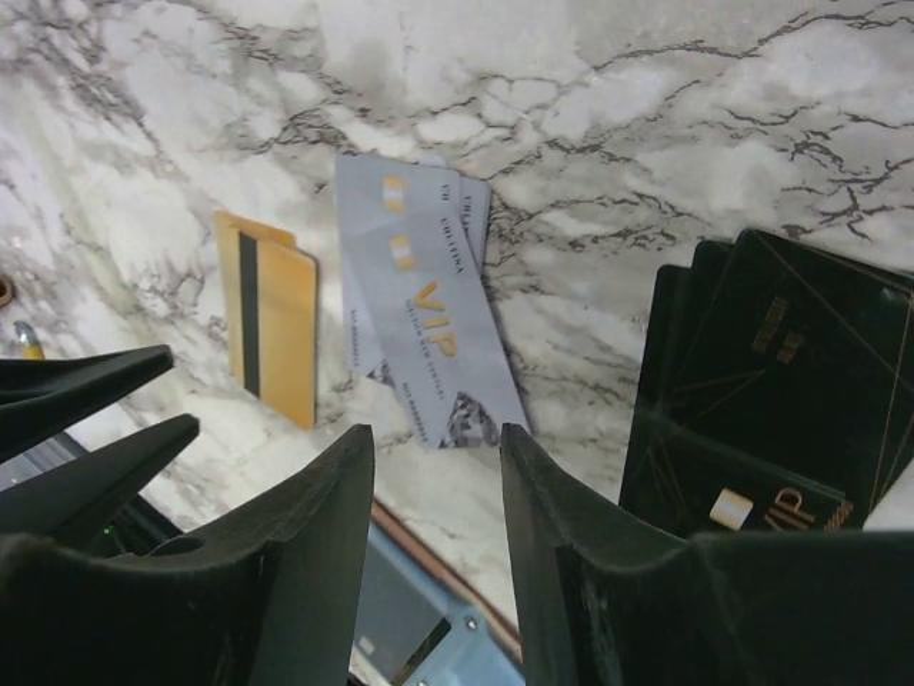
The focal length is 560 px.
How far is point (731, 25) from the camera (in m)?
0.12
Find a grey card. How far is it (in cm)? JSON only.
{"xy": [414, 267], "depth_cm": 19.3}
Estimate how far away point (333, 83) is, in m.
0.19
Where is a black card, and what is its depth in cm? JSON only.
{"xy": [794, 378], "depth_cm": 13.6}
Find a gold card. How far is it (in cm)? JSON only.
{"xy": [267, 277], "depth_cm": 24.5}
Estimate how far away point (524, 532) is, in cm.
8.8
